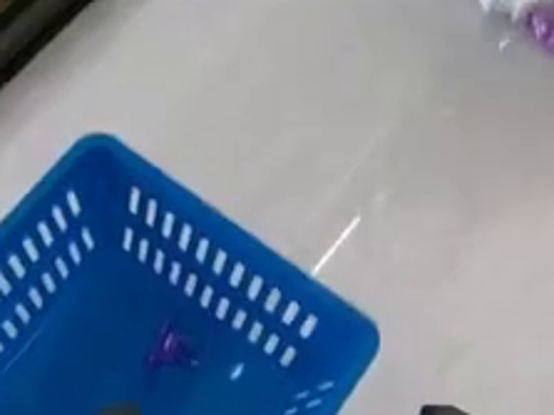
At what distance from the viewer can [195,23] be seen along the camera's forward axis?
1.143 feet

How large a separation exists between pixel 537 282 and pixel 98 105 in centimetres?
18.7

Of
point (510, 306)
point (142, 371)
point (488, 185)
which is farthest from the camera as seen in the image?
point (488, 185)

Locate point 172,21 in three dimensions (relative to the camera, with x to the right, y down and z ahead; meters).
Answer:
(-0.045, -0.078, 0.347)

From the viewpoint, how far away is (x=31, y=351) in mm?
275

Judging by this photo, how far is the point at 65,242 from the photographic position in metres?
0.27

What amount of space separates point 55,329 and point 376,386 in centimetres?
11.8

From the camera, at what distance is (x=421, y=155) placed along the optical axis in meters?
0.34

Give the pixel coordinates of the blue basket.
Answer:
(58, 391)

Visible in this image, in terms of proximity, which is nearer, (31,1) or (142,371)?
(142,371)

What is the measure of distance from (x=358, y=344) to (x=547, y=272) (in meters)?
0.12

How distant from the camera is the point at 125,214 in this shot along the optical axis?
0.28 metres

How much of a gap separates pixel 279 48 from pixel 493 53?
92mm

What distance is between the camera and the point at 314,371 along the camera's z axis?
27.0 centimetres

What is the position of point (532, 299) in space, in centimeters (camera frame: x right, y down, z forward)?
(9.7, 3.6, 31.6)

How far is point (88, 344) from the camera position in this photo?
0.917 ft

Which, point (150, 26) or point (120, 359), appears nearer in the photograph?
point (120, 359)

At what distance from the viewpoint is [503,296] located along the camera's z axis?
1.032 feet
